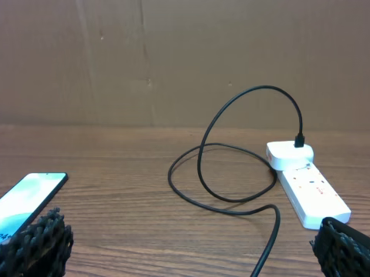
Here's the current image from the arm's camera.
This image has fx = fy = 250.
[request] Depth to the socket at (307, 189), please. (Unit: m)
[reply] 0.350
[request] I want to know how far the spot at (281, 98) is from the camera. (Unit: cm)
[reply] 56.4
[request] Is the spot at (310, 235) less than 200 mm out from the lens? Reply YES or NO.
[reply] NO
